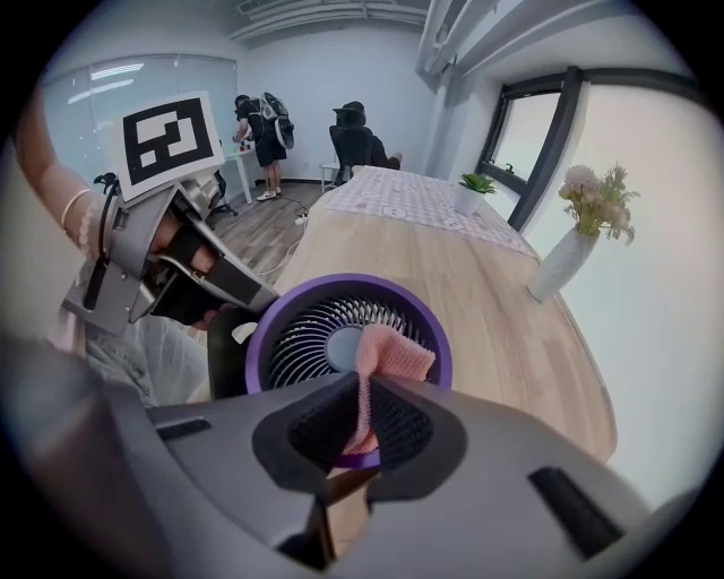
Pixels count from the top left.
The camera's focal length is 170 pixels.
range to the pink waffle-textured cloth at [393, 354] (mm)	111
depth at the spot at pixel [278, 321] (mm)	133
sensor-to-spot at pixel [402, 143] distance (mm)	2054
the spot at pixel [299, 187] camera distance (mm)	2708
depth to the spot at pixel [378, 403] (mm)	92
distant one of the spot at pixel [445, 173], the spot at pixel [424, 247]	spot at pixel [445, 173]
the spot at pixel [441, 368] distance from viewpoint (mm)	125
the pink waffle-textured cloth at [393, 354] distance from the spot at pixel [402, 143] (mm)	3001
